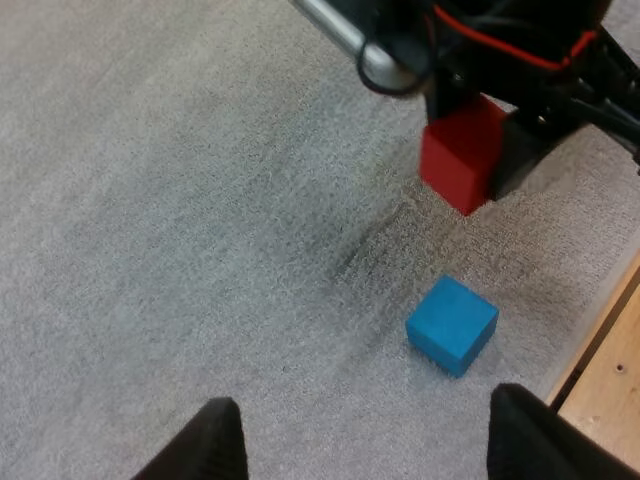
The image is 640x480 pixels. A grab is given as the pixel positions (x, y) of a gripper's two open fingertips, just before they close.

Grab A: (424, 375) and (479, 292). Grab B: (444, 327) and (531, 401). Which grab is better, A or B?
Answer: A

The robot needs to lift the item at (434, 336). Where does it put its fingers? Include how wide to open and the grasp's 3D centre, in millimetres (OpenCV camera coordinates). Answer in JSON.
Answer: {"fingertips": [[412, 305], [495, 363]], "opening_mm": 63, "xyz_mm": [76, 52, 386]}

